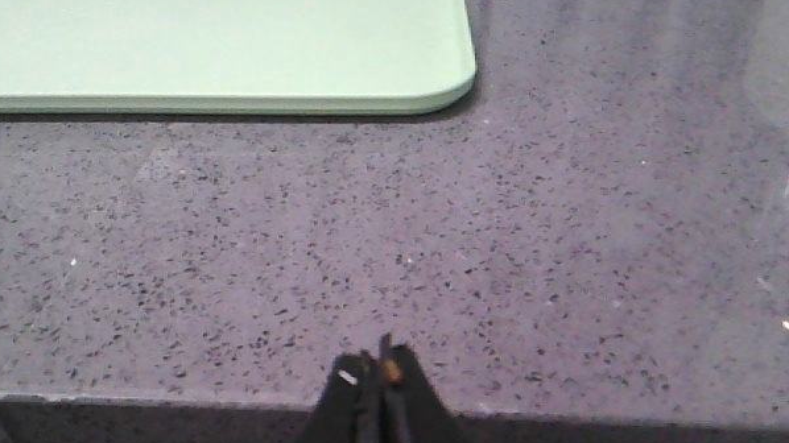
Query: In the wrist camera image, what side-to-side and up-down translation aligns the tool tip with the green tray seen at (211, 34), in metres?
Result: left: 0.097 metres, up: 0.040 metres
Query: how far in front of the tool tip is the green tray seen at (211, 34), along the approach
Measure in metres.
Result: 0.310 metres
